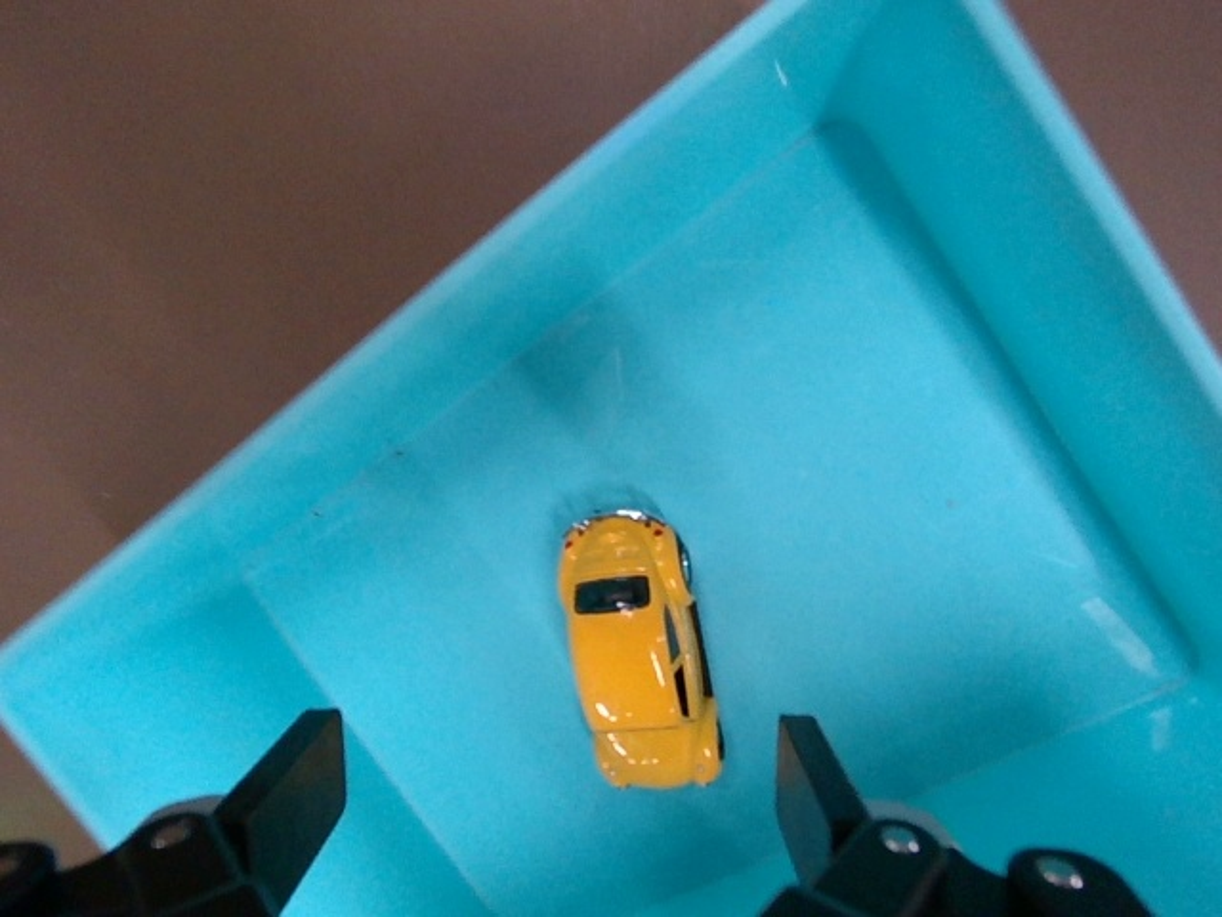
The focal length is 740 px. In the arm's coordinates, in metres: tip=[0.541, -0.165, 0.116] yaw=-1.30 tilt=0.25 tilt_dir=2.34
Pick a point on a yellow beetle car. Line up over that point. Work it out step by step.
Yellow beetle car: at (640, 652)
Spot straight below the gripper: (629, 596)
Gap right in the picture ≈ 0.003 m
Gap up in the picture ≈ -0.019 m
Picture right, in the arm's axes = (cos(yaw), sin(yaw)) = (cos(-1.30), sin(-1.30)) = (0.267, -0.964)
Picture up, in the arm's axes = (-sin(yaw), cos(yaw)) = (0.964, 0.267)
Move = gap right * picture right + gap up * picture up = 0.003 * (0.267, -0.964) + (-0.019) * (0.964, 0.267) = (-0.018, -0.008) m
New position = tip + move = (0.541, -0.165) + (-0.018, -0.008) = (0.523, -0.173) m
Length of the move = sqrt((-0.018)^2 + (-0.008)^2) = 0.01970 m
Lined up before the move (within 0.02 m)? 0.01970 < 0.02, so yes
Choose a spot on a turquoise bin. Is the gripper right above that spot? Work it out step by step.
Turquoise bin: at (993, 476)
Spot straight below the gripper: (629, 596)
Gap right in the picture ≈ 0.114 m
Gap up in the picture ≈ 0.034 m
Picture right, in the arm's axes = (cos(yaw), sin(yaw)) = (cos(-1.30), sin(-1.30)) = (0.267, -0.964)
Picture up, in the arm's axes = (-sin(yaw), cos(yaw)) = (0.964, 0.267)
Move = gap right * picture right + gap up * picture up = 0.114 * (0.267, -0.964) + 0.034 * (0.964, 0.267) = (0.063, -0.101) m
New position = tip + move = (0.541, -0.165) + (0.063, -0.101) = (0.604, -0.266) m
Length of the move = sqrt(0.063^2 + (-0.101)^2) = 0.119 m
Lined up (within 0.02 m)? 0.119 >= 0.02, so no
